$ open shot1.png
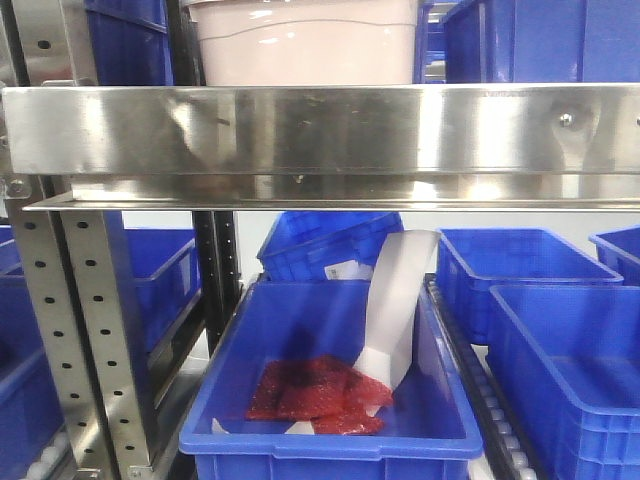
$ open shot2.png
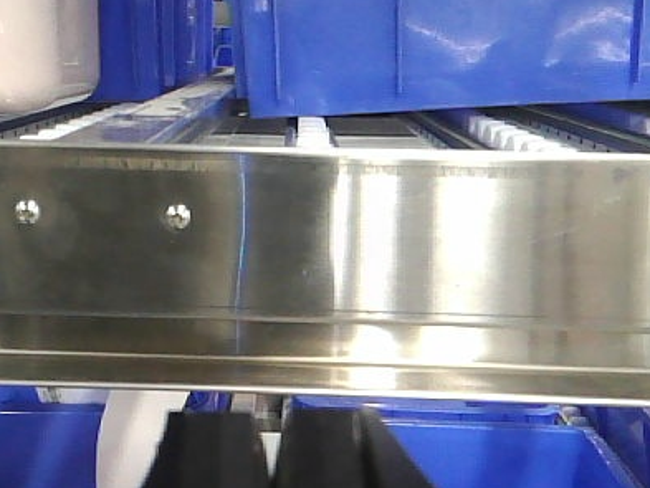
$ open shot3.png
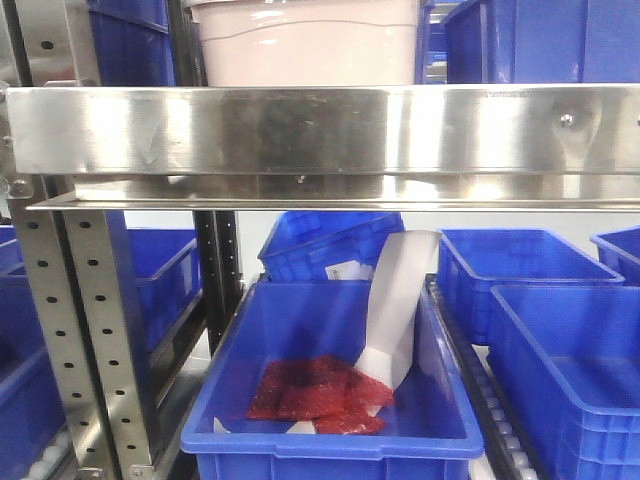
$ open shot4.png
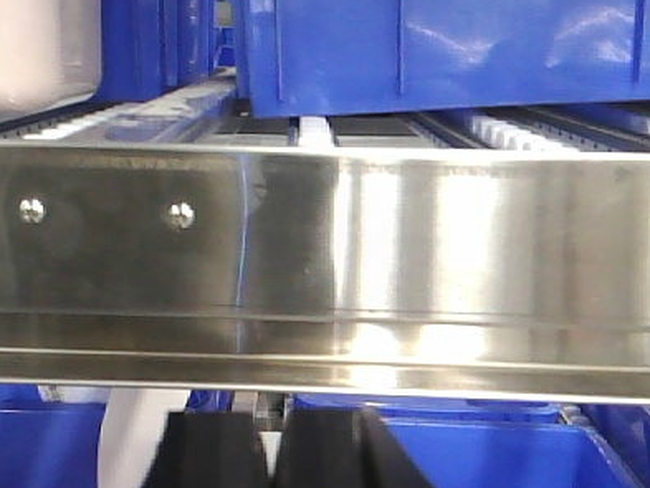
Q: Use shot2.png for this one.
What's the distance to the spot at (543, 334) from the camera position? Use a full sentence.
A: The image puts the spot at (543, 334) at a depth of 32.6 centimetres.
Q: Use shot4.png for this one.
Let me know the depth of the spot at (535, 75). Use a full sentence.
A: Relative to the camera, the spot at (535, 75) sits at a depth of 66.2 centimetres.
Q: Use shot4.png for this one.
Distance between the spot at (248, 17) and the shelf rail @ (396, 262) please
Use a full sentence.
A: The actual distance between the spot at (248, 17) and the shelf rail @ (396, 262) is close to 38.5 centimetres.
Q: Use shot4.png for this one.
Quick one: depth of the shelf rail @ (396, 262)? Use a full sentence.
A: The distance from the camera to the shelf rail @ (396, 262) is 31.6 centimetres.
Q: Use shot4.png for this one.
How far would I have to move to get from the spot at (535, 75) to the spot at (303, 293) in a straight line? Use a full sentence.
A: Between the spot at (535, 75) and the spot at (303, 293), the distance is 41.1 centimetres.
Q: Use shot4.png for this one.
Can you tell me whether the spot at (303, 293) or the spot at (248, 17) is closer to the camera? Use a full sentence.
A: Depth-wise, of the spot at (303, 293) and the spot at (248, 17), the nearer is the spot at (303, 293).
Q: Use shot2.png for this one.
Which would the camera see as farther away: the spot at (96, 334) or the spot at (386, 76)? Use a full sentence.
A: For the spot at (96, 334) versus the spot at (386, 76), the deeper object is the spot at (386, 76).
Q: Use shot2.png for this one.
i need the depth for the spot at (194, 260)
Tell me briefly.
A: The depth of the spot at (194, 260) is 31.4 centimetres.
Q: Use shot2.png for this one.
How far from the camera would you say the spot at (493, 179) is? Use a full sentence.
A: From where the picture was taken, the spot at (493, 179) is about 30.4 centimetres away.
